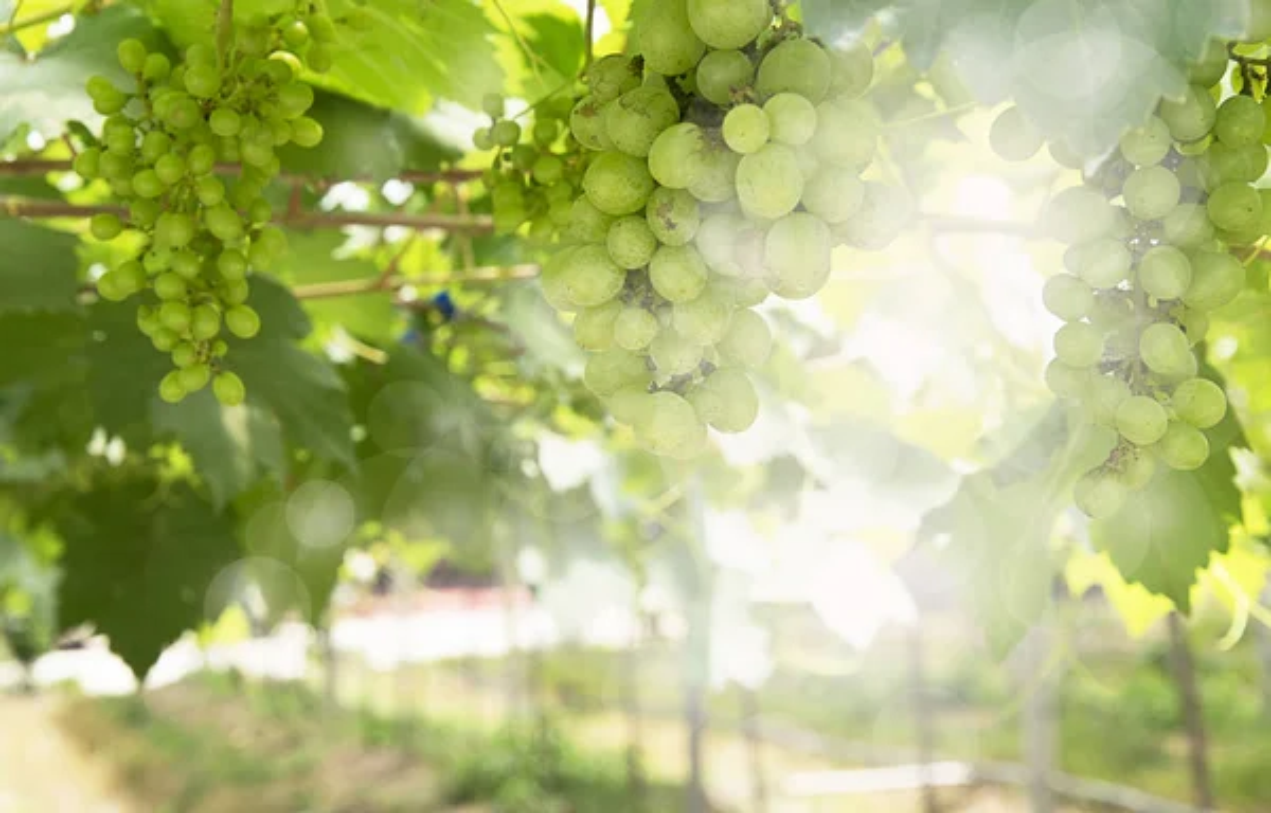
**Question:** What's the distance to the green grape @ x=797, y=255 from the camera position?
Options: 31.4 cm | 18.5 cm | 53.3 cm
**Answer:** 53.3 cm

**Question:** What depth does the camera see the green grape bunch @ x=1153, y=276 at?
Options: 239.1 cm | 56.1 cm | 147.5 cm | 90.9 cm
**Answer:** 56.1 cm

**Question:** closer to camera: the point at x=1197, y=212 or the point at x=41, y=115?
Options: the point at x=41, y=115 | the point at x=1197, y=212
**Answer:** the point at x=1197, y=212

**Question:** Estimate the camera's range to the point at x=835, y=168.
Options: 34.1 cm | 54.4 cm
**Answer:** 54.4 cm

**Question:** how far away is the point at x=681, y=208 from the camera in this shot
Options: 26.0 cm | 55.3 cm
**Answer:** 55.3 cm

